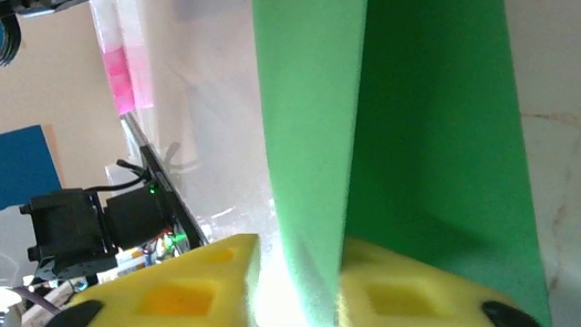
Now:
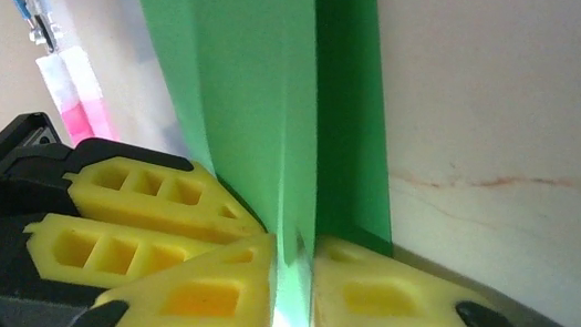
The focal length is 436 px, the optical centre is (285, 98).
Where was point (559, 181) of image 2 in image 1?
[551, 115]
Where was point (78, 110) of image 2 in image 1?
[119, 53]
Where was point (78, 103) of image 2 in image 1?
[121, 47]
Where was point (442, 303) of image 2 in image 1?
on the gripper
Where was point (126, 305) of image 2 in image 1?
on the gripper
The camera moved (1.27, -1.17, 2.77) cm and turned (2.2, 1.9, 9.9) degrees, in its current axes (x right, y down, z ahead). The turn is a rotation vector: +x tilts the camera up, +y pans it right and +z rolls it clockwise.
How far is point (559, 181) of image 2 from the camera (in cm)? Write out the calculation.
Same point in image 1: (551, 115)
Lens distortion: small
With the camera's turn undone = (551, 115) rotated by (-2.2, -1.9, -9.9) degrees = (532, 87)
Parallax in y = 87 − 181 = -94 px
Pixels from centre = 87 − 98 = -11 px
Depth = (focal length × move down − pixels from centre × move ahead) / parallax = (436 × (-1.17) − (-11) × 2.77) / (-94) = (-510.12 − (-30.47)) / (-94) = -479.65 / (-94) = 5.1 cm
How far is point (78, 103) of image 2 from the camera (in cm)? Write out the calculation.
Same point in image 1: (121, 47)
Lens distortion: small
With the camera's turn undone = (121, 47) rotated by (-2.2, -1.9, -9.9) degrees = (100, 94)
Parallax in x = 100 − 78 = 22 px
Pixels from centre = 100 − 285 = -185 px
Depth = (focal length × move right − pixels from centre × move ahead) / parallax = (436 × 1.27 − (-185) × 2.77) / 22 = (553.72 − (-512.45)) / 22 = 1066.17 / 22 = 48.5 cm
